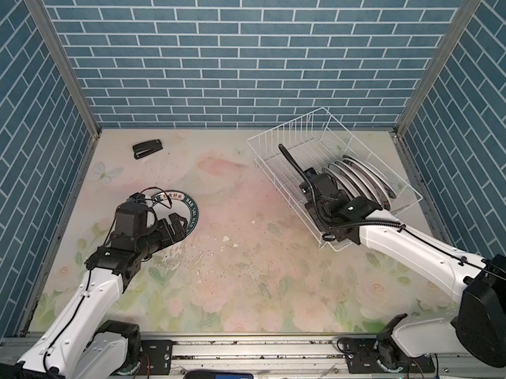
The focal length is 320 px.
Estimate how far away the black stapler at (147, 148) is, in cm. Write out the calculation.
Endpoints: (132, 153), (162, 143)
True size ≈ 11.0 cm
Apparent size = sqrt((162 - 132)^2 + (153 - 143)^2) = 32 px
Distance from the camera = focal length * true size / apparent size = 320 * 11.0 / 32 = 110.0 cm
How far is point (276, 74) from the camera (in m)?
1.079
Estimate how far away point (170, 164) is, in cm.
112.6
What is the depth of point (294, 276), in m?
0.883
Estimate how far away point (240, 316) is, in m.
0.815
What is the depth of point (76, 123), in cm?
115.6
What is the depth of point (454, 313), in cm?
52.8
